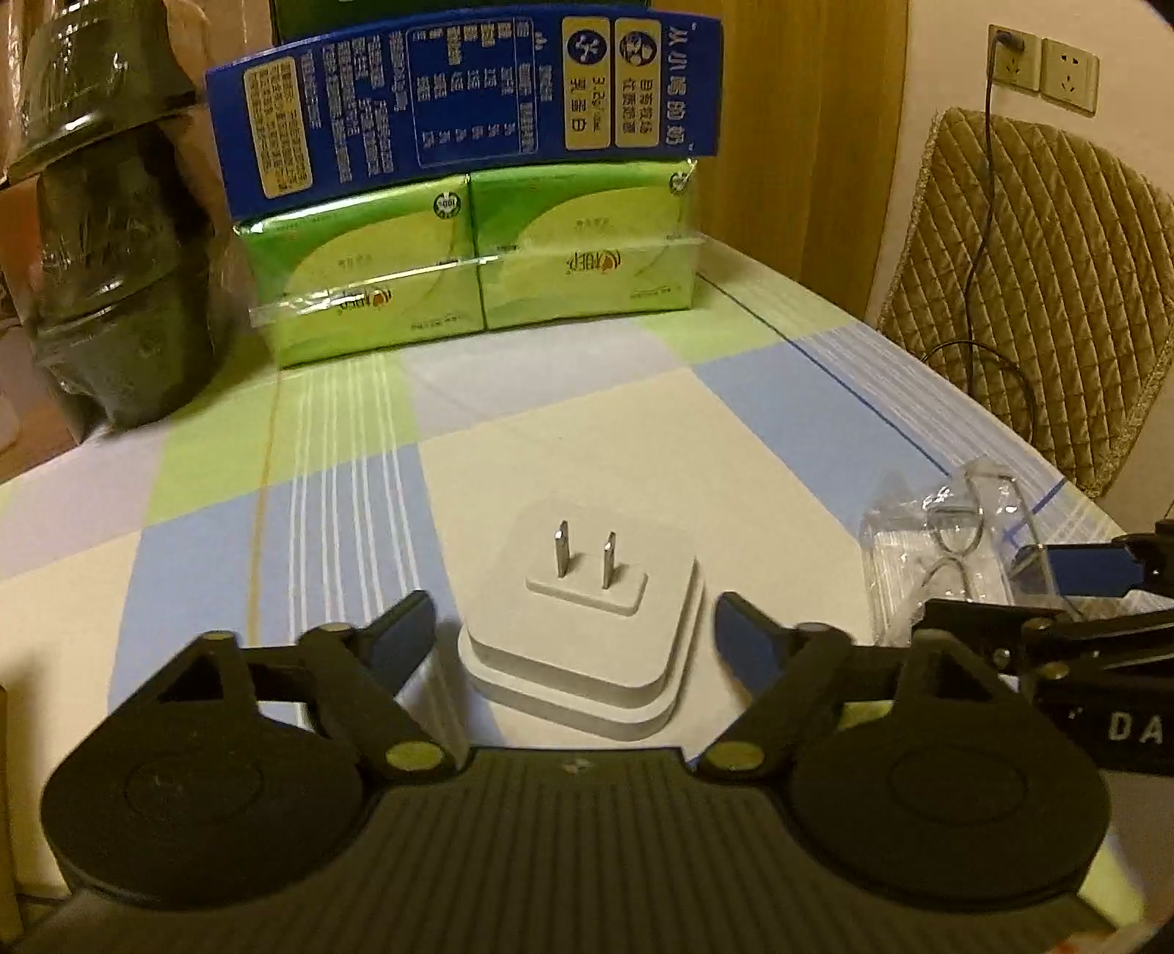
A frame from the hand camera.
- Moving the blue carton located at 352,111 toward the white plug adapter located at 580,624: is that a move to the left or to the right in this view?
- Right.
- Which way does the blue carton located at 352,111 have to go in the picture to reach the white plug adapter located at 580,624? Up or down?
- Down.
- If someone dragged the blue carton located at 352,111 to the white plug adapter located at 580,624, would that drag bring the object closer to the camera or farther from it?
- Closer.
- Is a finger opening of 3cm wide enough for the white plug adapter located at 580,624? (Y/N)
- N.
